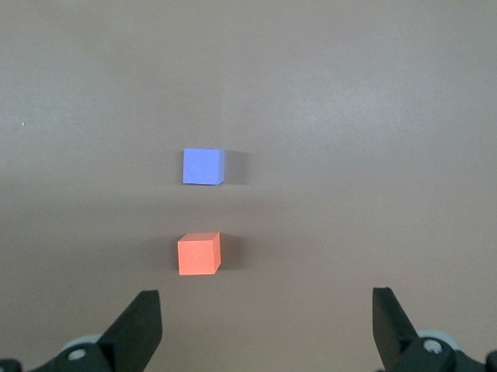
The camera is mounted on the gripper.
- Is the blue block at pixel column 202, row 163 too wide to go between the gripper's fingers at their full opening of 50 mm? Format: JSON
- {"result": true}
- Work out the camera-relative left/right, up/down and forward/back move that takes the orange block at pixel column 198, row 248 to the spot where the blue block at pixel column 202, row 163 is. (in millimetres) A rough figure will do. Use signs: + is right and up and forward. Format: JSON
- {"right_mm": 8, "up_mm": 149, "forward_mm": -6}
- Is the orange block at pixel column 198, row 248 skinnier than 100 mm? Format: JSON
- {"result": true}
